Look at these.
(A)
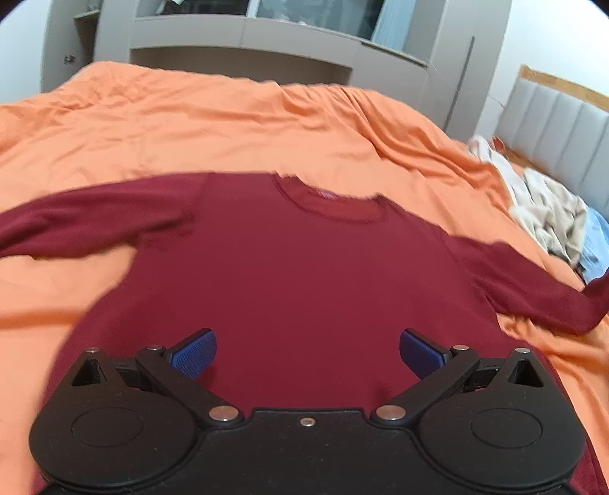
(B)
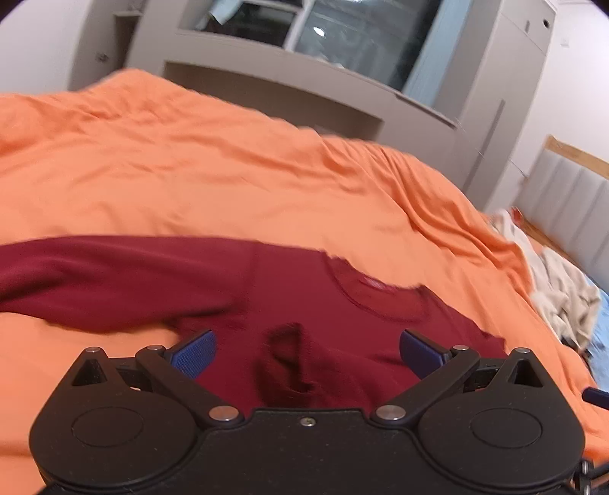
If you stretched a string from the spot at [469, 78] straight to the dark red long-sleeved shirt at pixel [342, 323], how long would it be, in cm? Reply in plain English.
The 3D distance between the spot at [469, 78] and the dark red long-sleeved shirt at pixel [342, 323] comes to 194.3 cm.
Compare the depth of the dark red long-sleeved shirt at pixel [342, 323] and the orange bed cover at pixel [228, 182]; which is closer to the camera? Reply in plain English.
Of the orange bed cover at pixel [228, 182] and the dark red long-sleeved shirt at pixel [342, 323], the one nearer the lens is the dark red long-sleeved shirt.
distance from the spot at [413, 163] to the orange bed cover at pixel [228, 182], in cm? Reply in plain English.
The segment joining the spot at [413, 163] and the orange bed cover at pixel [228, 182] has a length of 53.1 cm.
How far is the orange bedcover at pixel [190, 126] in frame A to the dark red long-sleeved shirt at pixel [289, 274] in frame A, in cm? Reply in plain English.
In the real scene, the orange bedcover at pixel [190, 126] in frame A and the dark red long-sleeved shirt at pixel [289, 274] in frame A are separated by 51.4 cm, point to point.
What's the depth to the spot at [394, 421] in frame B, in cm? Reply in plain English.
The distance from the camera to the spot at [394, 421] in frame B is 5.7 cm.
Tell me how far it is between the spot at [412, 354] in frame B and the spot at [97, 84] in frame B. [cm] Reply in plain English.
The vector from the spot at [412, 354] in frame B to the spot at [97, 84] in frame B has a length of 107.4 cm.
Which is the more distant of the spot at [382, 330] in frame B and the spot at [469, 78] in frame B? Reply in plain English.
As for the spot at [382, 330] in frame B and the spot at [469, 78] in frame B, the farther away is the spot at [469, 78] in frame B.
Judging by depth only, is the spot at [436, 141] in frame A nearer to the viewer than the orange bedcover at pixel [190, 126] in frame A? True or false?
False
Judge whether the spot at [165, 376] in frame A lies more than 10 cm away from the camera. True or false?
False
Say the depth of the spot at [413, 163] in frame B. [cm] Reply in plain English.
The camera's distance to the spot at [413, 163] in frame B comes out to 75.2 cm.
